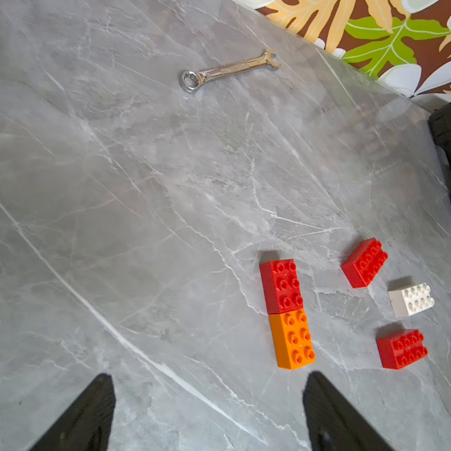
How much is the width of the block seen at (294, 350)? 1.5 in
